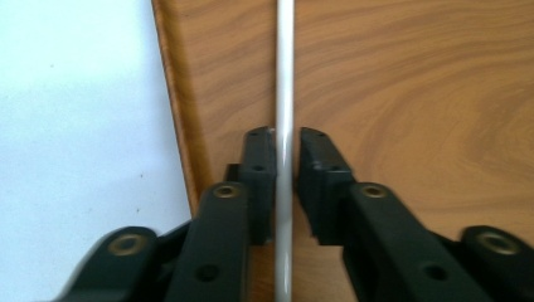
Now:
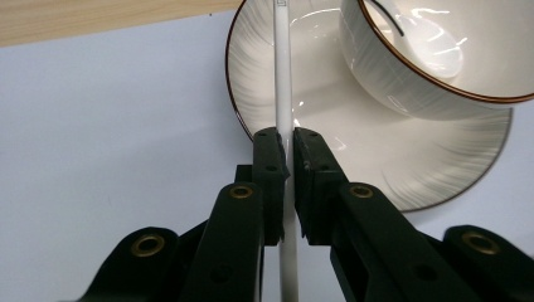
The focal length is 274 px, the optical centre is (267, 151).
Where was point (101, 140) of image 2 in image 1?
out of view
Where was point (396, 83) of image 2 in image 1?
out of view
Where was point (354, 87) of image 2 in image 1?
out of view
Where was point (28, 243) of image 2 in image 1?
out of view
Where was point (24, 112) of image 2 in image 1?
out of view
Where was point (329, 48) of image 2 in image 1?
out of view
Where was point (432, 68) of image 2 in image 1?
out of view
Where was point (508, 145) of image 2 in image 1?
out of view
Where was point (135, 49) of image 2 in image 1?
out of view
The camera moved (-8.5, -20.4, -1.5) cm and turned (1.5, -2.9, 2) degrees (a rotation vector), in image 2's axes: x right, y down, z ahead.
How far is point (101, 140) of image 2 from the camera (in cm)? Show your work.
Same point in image 1: out of view, so can't triangulate
Estimated depth ≈ 17.2 cm
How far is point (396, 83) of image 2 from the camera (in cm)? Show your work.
Same point in image 1: out of view, so can't triangulate
Estimated depth ≈ 13.2 cm
